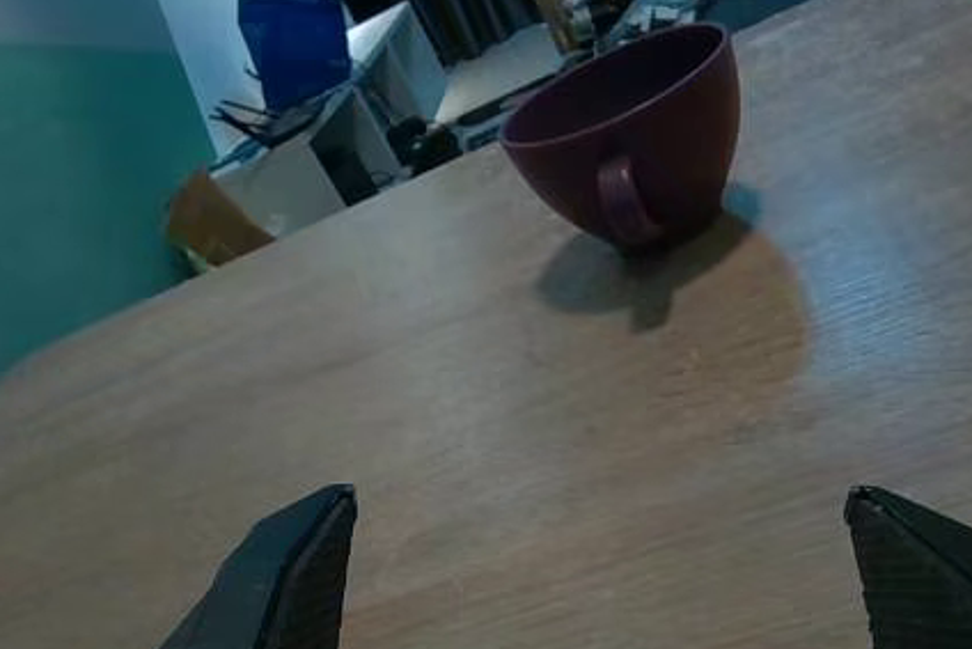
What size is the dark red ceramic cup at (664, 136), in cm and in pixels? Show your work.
Real size ≈ 8.1 cm
Endpoints: (539, 194), (739, 103)
Size in the image = √((739 − 539)² + (194 − 103)²) = 220 px
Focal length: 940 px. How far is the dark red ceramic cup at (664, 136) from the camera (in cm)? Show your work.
Distance from the camera = focal length × real size / size in the image = 940 × 8.1 / 220 = 34.6 cm
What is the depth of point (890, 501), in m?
0.106
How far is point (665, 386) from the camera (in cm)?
29.7
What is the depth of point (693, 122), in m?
0.335
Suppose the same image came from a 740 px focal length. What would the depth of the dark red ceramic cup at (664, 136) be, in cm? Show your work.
Distance from the camera = focal length × real size / size in the image = 740 × 8.1 / 220 = 27.2 cm
